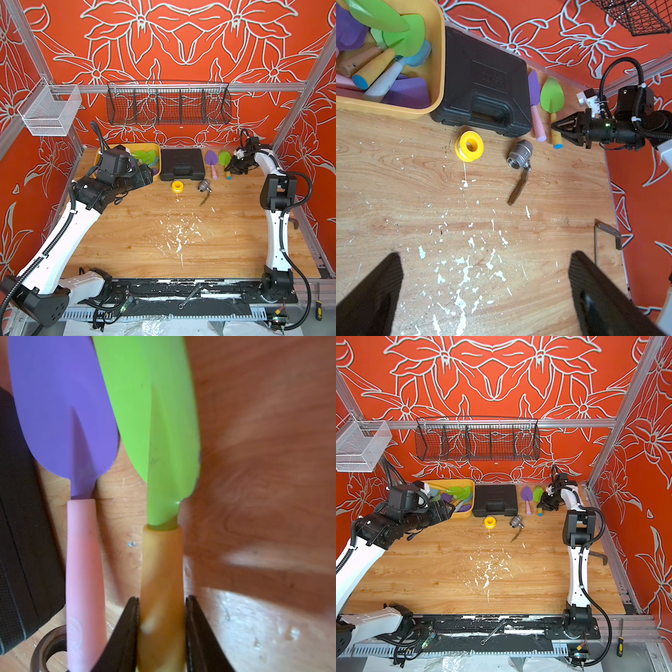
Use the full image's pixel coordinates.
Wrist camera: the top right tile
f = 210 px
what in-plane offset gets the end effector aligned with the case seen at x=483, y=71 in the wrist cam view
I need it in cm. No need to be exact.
0 centimetres left, then 2 centimetres up
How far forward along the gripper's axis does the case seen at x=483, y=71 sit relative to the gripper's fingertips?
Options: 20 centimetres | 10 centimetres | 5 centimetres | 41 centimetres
41 centimetres
